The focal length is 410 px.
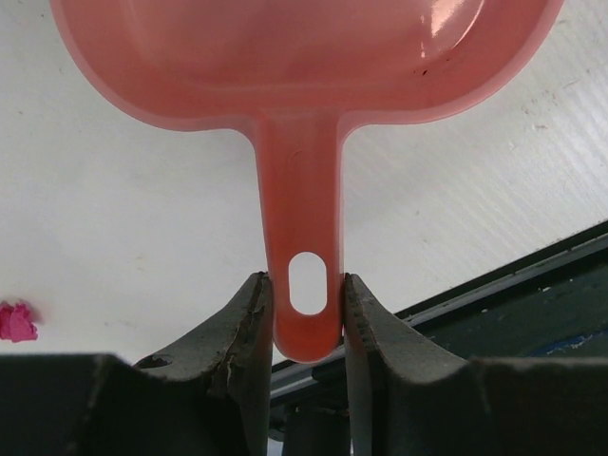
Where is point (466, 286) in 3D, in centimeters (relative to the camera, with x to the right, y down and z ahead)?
(10.2, 3.7, 25.2)

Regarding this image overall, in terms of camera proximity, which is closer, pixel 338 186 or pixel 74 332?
pixel 338 186

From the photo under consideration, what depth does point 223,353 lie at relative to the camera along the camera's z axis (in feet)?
0.252

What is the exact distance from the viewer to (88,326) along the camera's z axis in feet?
1.129

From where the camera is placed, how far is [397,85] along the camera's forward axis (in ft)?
0.445

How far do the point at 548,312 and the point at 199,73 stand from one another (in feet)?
0.812

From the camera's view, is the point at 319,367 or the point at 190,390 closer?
the point at 190,390

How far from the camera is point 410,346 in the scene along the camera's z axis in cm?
8.1

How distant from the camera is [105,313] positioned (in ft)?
1.068

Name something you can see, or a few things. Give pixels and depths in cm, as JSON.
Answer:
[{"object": "dustpan", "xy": [306, 56], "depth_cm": 14.6}]

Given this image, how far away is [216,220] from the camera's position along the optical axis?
23.6cm

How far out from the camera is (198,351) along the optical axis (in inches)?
3.10

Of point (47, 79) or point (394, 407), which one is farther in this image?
point (47, 79)

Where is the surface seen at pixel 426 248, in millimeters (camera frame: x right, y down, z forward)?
(69, 12, 227)

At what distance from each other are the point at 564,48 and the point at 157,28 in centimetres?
14.6

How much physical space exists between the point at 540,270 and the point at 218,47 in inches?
8.43

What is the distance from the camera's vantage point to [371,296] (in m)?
0.116

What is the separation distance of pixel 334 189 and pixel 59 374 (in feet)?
0.314
